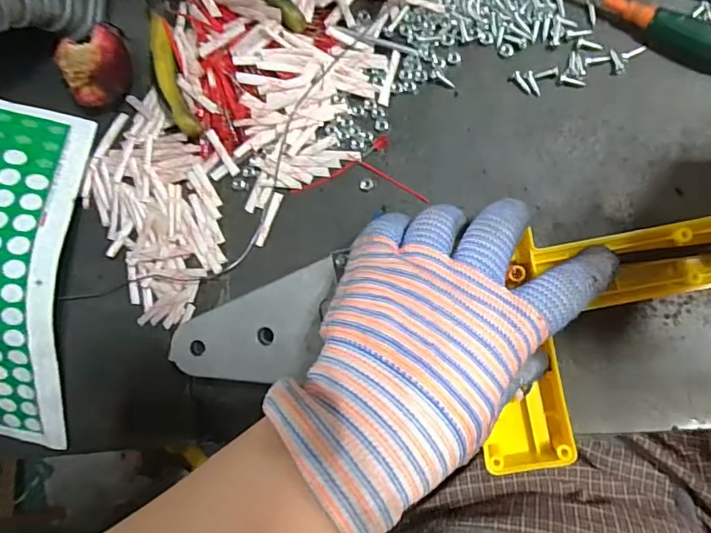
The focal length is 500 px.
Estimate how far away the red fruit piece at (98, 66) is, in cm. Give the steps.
Opposite edges: (67, 37), (102, 109)
Actual size ≈ 4.8 cm
Apparent size = √((102 − 67)² + (109 − 37)²) = 80 px
Distance from the camera = focal length × actual size / apparent size = 500 × 4.8 / 80 = 30.0 cm
